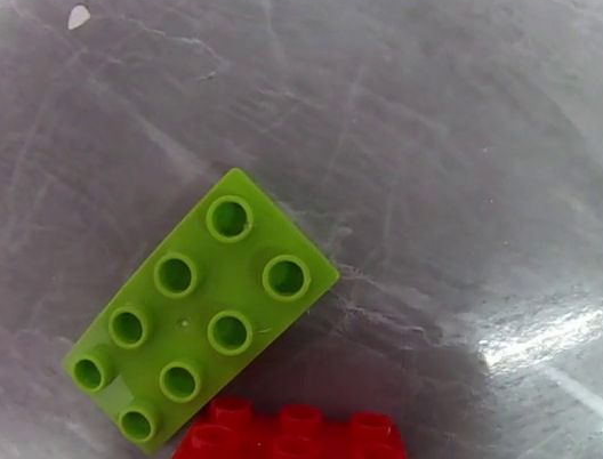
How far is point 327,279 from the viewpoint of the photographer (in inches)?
3.73

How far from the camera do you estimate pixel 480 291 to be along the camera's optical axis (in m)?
0.104

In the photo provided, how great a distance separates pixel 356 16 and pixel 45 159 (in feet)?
0.275

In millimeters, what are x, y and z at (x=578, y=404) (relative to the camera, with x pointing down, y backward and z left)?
(44, -104, -74)

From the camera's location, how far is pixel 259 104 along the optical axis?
0.345 feet

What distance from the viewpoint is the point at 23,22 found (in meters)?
0.107

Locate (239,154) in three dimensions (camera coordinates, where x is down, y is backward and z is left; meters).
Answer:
(-0.017, -0.106, 0.014)

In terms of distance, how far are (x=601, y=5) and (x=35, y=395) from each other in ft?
0.622

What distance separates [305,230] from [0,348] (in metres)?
0.093

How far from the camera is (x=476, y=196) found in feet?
0.339

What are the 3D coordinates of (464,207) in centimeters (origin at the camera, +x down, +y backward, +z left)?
(-0.6, -10.4, -3.6)

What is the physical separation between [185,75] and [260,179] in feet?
0.102

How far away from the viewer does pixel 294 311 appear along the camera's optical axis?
0.094 meters

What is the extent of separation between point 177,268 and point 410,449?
0.071m

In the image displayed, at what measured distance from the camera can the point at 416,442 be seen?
107mm

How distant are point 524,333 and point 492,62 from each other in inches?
2.58

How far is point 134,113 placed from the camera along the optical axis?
107 mm

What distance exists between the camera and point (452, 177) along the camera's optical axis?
0.103m
